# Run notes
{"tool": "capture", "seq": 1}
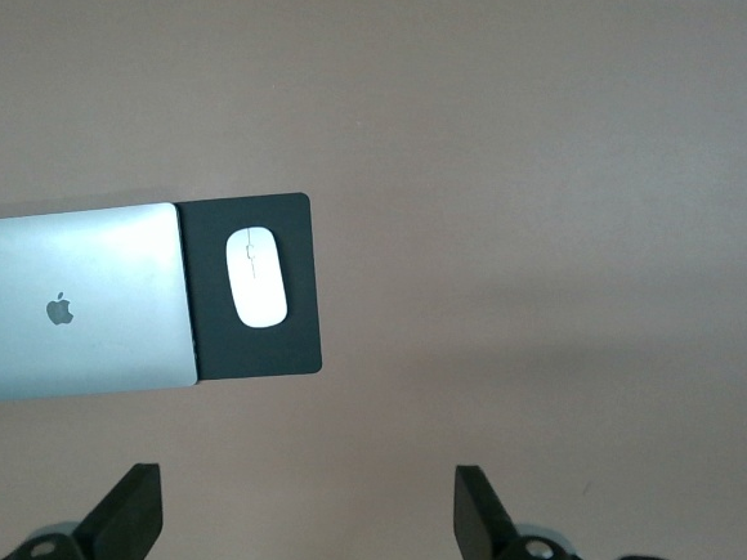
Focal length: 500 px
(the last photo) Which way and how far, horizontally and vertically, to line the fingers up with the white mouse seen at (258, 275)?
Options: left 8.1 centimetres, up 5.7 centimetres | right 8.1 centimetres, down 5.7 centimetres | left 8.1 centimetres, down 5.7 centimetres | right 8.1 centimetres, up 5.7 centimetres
left 8.1 centimetres, up 5.7 centimetres

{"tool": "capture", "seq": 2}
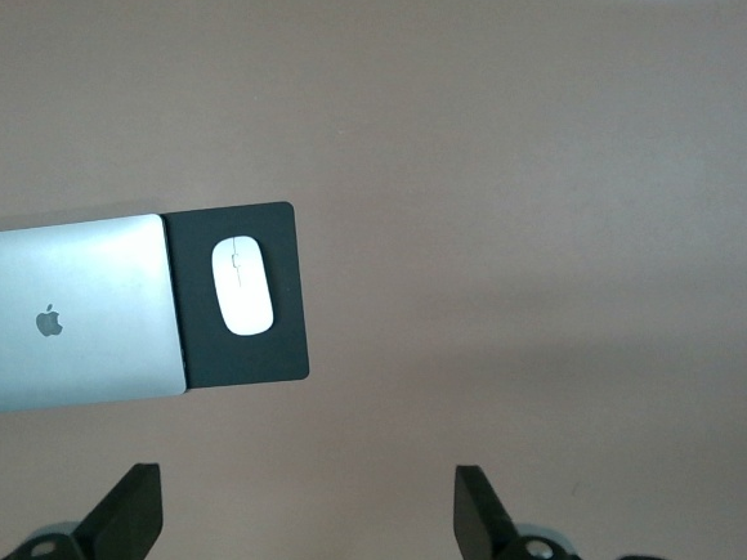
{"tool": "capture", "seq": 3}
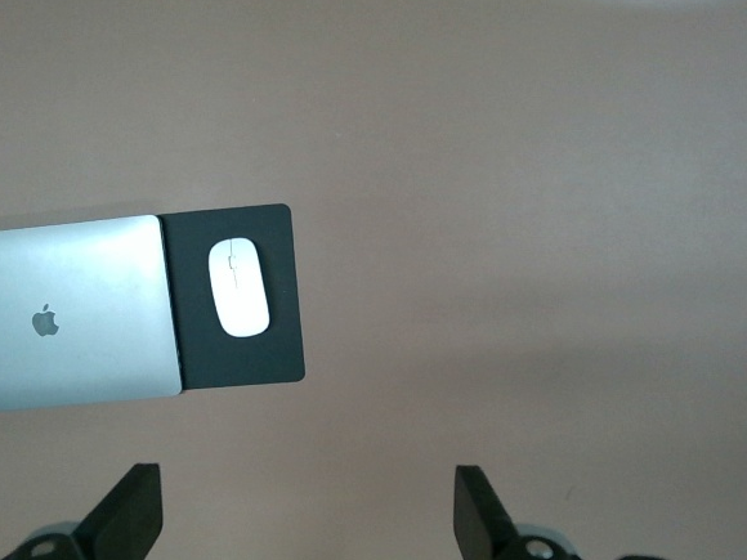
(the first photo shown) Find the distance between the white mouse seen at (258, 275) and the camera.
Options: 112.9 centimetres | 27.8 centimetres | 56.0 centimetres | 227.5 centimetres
56.0 centimetres

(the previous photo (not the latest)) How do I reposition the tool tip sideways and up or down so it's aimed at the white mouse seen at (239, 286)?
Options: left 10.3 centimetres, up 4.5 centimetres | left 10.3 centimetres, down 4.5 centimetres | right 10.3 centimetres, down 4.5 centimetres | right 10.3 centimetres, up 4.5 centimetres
left 10.3 centimetres, up 4.5 centimetres

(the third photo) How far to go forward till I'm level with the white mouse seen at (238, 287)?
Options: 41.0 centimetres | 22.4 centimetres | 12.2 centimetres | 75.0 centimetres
41.0 centimetres

